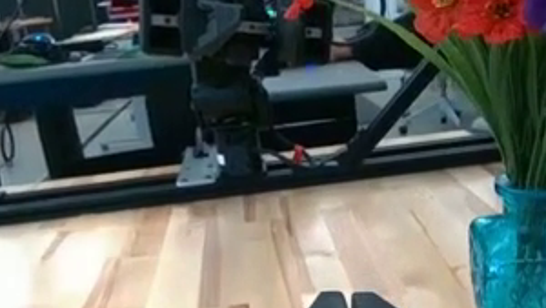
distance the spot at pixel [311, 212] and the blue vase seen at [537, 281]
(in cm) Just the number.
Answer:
36.1
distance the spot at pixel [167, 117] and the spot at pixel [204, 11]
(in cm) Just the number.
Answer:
58.5
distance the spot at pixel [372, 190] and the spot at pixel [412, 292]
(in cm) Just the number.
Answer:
25.3
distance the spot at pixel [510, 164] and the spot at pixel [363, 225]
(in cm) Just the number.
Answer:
30.5
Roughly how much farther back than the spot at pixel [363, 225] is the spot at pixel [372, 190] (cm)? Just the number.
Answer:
9.7
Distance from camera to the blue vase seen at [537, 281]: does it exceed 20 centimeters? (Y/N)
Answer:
Y
